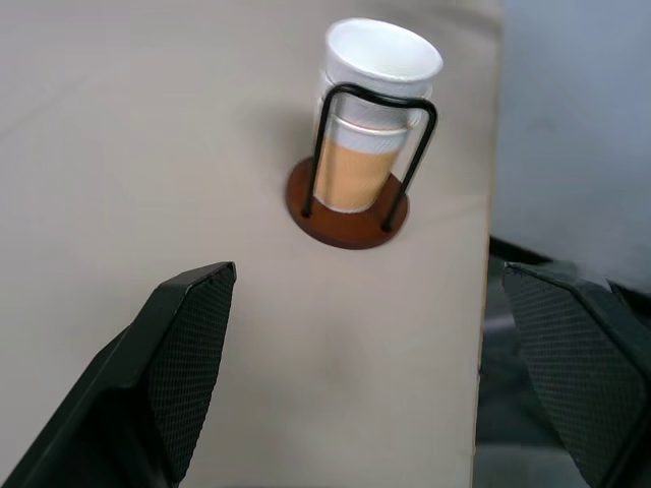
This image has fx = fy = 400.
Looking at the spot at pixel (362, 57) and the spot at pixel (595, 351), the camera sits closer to the spot at pixel (595, 351).
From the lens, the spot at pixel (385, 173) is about 12 inches away.
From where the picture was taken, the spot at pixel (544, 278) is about 3 inches away.
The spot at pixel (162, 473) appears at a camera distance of 3 inches.
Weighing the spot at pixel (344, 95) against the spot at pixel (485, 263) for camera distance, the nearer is the spot at pixel (344, 95).
